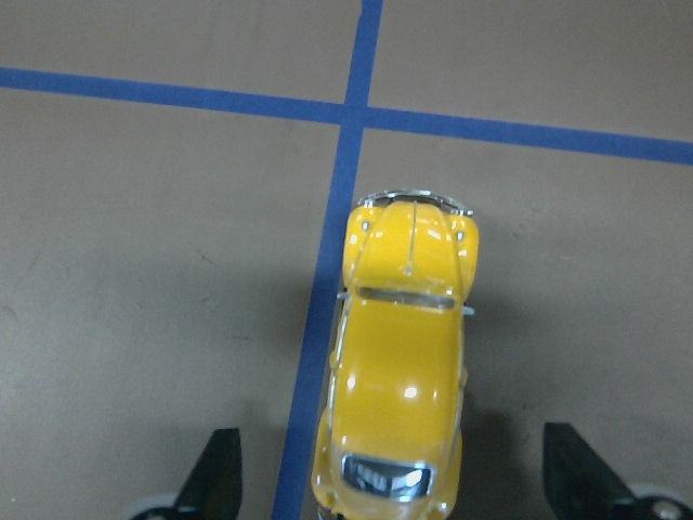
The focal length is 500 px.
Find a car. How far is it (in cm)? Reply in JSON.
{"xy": [388, 441], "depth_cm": 13.8}
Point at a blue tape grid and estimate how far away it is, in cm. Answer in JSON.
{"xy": [352, 114], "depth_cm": 21.9}
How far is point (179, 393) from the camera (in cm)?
19.5
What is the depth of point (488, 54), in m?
0.221
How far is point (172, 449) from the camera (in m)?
0.190
